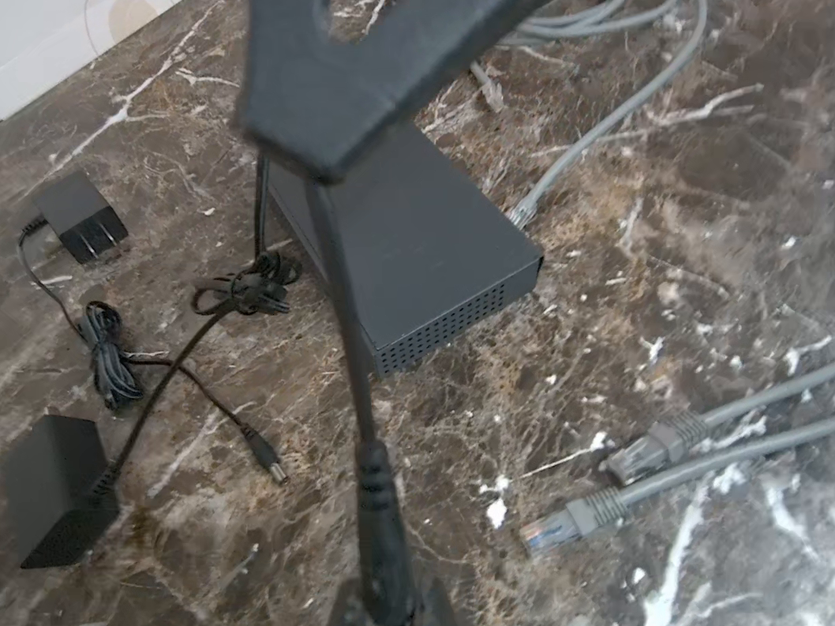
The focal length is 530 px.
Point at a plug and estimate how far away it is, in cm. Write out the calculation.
Pixel: (73, 206)
Endpoints: (55, 181), (105, 250)
Apparent span = sqrt((105 - 55)^2 + (250 - 181)^2) = 85 px
Physical span ≈ 5.6 cm
Distance from the camera = focal length * physical span / apparent span = 530 * 5.6 / 85 = 34.9 cm
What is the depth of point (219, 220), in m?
0.349
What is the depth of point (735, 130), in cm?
34.6
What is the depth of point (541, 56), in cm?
41.7
